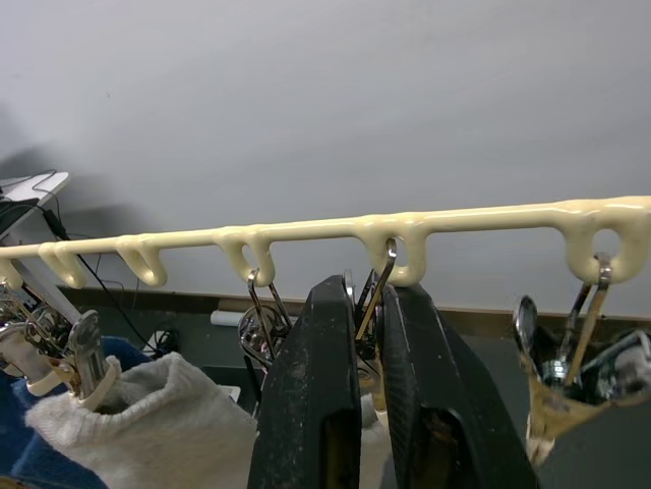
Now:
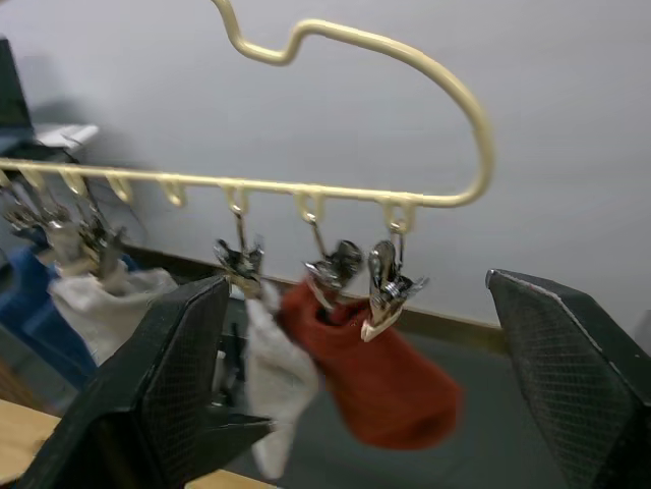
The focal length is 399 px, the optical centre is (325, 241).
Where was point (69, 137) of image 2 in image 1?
[38, 187]
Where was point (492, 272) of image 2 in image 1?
on the gripper
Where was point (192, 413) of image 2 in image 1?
on the gripper
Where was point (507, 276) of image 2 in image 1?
on the gripper
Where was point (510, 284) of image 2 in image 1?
on the gripper
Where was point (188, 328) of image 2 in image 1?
on the gripper
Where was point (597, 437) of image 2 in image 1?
on the gripper
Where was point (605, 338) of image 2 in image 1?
on the gripper
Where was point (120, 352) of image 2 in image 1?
on the gripper
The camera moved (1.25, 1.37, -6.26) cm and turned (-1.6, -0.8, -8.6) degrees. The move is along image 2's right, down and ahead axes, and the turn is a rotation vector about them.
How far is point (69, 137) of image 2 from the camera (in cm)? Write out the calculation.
Same point in image 1: (38, 187)
Lens distortion: small
Corrected for the turn = (38, 187) rotated by (1.6, 0.8, 8.6) degrees = (57, 134)
Parallax in x = 57 − 69 = -12 px
Pixels from centre = 57 − 325 = -268 px
Depth = (focal length × move right − pixels from centre × move ahead) ÷ parallax = (399 × 1.25 − (-268) × (-6.26)) ÷ (-12) = (498.75 − 1677.68) ÷ (-12) = -1178.93 ÷ (-12) = 98.2 cm
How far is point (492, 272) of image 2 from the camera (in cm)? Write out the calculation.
Same point in image 1: it moves with the camera, so can't triangulate
Estimated depth ≈ 10.5 cm
